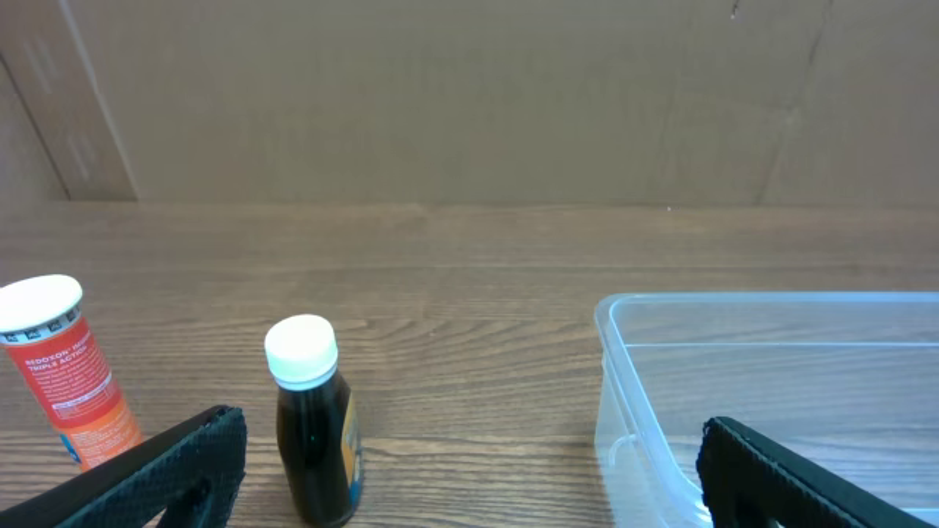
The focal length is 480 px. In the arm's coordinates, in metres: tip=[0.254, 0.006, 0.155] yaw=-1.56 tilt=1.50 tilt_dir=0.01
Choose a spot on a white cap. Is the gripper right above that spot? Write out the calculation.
White cap: pixel (301, 349)
Going straight down, the gripper lands: below the picture
Error right in the picture ≈ -0.070 m
Error up in the picture ≈ 0.090 m
Picture right, in the arm's axes = (cos(yaw), sin(yaw)) = (cos(-1.56), sin(-1.56)) = (0.011, -1.000)
Picture up, in the arm's axes = (-sin(yaw), cos(yaw)) = (1.000, 0.011)
Move = error right × picture right + error up × picture up = -0.070 × (0.011, -1.000) + 0.090 × (1.000, 0.011) = (0.089, 0.071) m
Goal = tip + move = (0.254, 0.006) + (0.089, 0.071) = (0.343, 0.077) m
Length of the move = √(0.089² + 0.071²) = 0.114 m
Lined up (within 0.02 m)? 0.114 ≥ 0.02, so no
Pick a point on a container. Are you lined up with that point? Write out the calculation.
Container: pixel (810, 364)
Going straight down, the gripper lands: below the picture
Error right in the picture ≈ 0.215 m
Error up in the picture ≈ 0.158 m
Picture right, in the arm's axes = (cos(yaw), sin(yaw)) = (cos(-1.56), sin(-1.56)) = (0.011, -1.000)
Picture up, in the arm's axes = (-sin(yaw), cos(yaw)) = (1.000, 0.011)
Move = error right × picture right + error up × picture up = 0.215 × (0.011, -1.000) + 0.158 × (1.000, 0.011) = (0.160, -0.213) m
Goal = tip + move = (0.254, 0.006) + (0.160, -0.213) = (0.414, -0.207) m
Length of the move = √(0.160² + (-0.213)²) = 0.266 m
Lined up (within 0.02 m)? 0.266 ≥ 0.02, so no
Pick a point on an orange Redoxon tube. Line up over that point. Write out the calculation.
Orange Redoxon tube: pixel (47, 339)
Going straight down, the gripper lands: below the picture
Error right in the picture ≈ -0.166 m
Error up in the picture ≈ 0.081 m
Picture right, in the arm's axes = (cos(yaw), sin(yaw)) = (cos(-1.56), sin(-1.56)) = (0.011, -1.000)
Picture up, in the arm's axes = (-sin(yaw), cos(yaw)) = (1.000, 0.011)
Move = error right × picture right + error up × picture up = -0.166 × (0.011, -1.000) + 0.081 × (1.000, 0.011) = (0.079, 0.167) m
Goal = tip + move = (0.254, 0.006) + (0.079, 0.167) = (0.333, 0.173) m
Length of the move = √(0.079² + 0.167²) = 0.185 m
Already lined up (within 0.02 m)? 0.185 ≥ 0.02, so no
